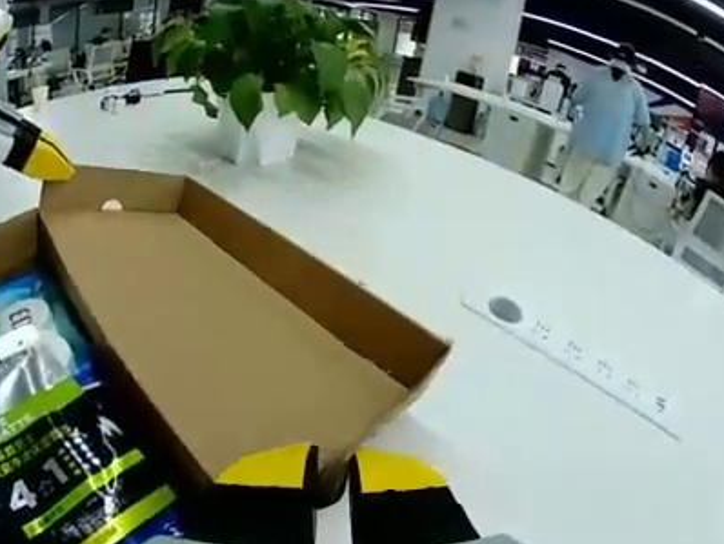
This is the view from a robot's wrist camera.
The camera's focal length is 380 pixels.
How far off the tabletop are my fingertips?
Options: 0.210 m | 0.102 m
0.102 m
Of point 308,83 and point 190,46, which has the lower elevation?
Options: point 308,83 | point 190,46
point 308,83
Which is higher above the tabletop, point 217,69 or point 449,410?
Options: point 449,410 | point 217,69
point 217,69
